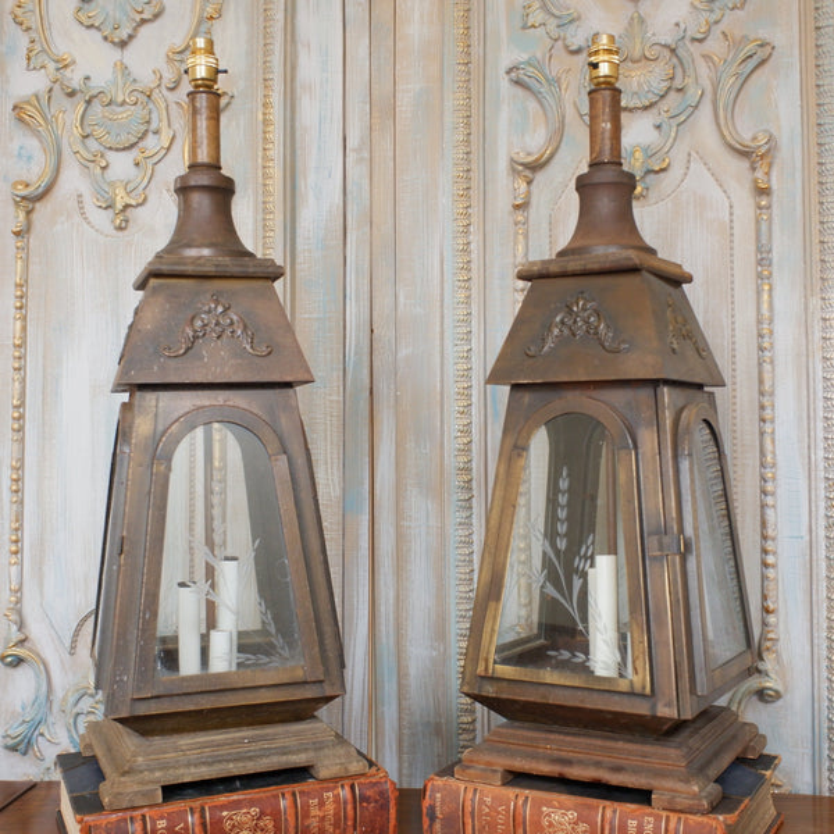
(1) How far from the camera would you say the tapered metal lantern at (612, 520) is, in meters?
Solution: Roughly 1.61 metres
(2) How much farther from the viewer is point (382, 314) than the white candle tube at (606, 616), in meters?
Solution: Roughly 0.46 metres
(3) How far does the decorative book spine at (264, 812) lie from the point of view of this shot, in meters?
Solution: Roughly 1.58 metres
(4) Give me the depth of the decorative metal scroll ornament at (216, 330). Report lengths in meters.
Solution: Roughly 1.63 metres
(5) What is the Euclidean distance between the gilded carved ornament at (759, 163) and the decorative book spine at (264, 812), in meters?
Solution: Roughly 0.97 metres
